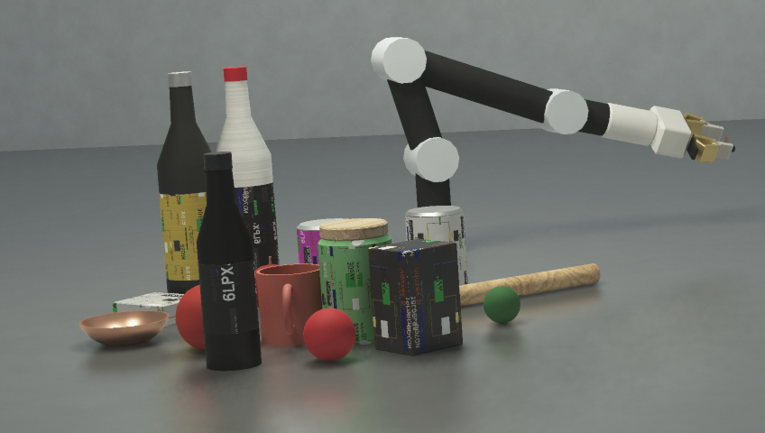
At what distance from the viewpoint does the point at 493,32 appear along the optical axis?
15.277ft

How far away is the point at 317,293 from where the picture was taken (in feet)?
7.040

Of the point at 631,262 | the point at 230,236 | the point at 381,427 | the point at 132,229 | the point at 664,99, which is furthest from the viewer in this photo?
the point at 664,99

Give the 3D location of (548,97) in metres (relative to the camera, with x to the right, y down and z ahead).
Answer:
(0.242, -0.173, 2.769)

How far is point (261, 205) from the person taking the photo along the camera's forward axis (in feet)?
7.976

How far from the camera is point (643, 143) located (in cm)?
282.0

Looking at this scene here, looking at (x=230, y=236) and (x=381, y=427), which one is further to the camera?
(x=230, y=236)

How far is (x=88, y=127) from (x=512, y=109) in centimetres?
242.5

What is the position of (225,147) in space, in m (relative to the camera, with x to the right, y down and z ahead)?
(-0.200, -0.088, 2.426)

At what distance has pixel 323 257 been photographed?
2118mm

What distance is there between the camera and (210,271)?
2.013m

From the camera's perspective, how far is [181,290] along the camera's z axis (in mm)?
2404

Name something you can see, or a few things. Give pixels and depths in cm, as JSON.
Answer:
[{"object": "ball", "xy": [502, 304], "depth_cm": 216.4}, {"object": "bowl", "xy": [124, 327], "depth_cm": 217.3}]

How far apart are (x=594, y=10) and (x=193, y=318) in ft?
8.696

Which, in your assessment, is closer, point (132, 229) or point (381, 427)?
point (381, 427)

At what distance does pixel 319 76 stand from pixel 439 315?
2785 mm

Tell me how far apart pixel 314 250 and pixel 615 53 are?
2411mm

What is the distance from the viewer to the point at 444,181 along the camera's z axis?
2730 mm
